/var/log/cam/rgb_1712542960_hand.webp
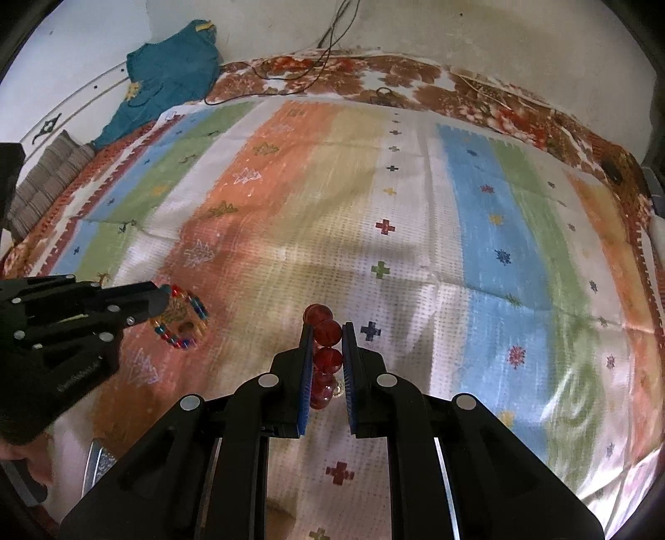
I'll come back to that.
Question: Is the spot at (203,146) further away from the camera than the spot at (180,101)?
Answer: no

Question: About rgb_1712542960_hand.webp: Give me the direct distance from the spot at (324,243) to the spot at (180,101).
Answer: ~695 mm

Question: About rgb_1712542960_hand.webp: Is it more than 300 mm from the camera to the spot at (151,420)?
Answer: no

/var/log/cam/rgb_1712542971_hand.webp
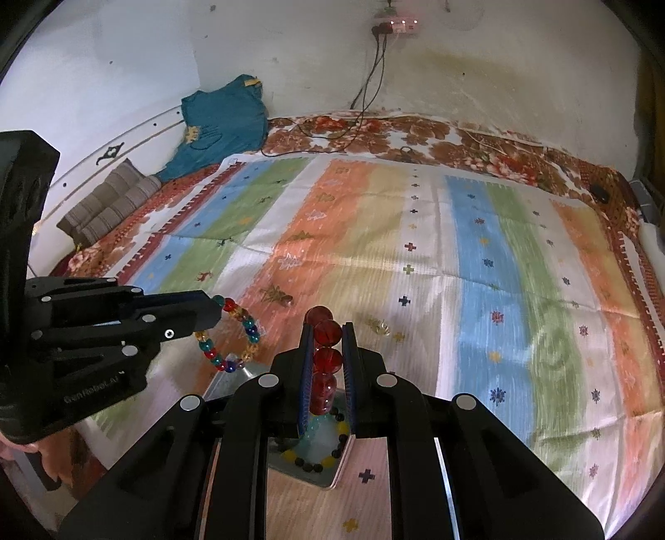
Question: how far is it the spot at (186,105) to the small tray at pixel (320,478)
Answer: ~1392 mm

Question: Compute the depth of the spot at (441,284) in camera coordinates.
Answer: ~351 mm

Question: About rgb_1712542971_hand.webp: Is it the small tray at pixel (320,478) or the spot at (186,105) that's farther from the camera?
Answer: the spot at (186,105)

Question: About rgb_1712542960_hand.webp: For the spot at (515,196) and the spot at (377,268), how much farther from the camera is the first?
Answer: ~74 mm

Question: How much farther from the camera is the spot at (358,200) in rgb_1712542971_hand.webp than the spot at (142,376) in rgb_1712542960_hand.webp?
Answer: 359 mm

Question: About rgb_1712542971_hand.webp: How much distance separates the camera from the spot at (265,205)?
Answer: ~545 mm

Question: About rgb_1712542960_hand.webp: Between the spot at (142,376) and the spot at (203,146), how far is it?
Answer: ~379 mm

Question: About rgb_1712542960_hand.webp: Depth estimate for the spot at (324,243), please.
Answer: ~248 mm

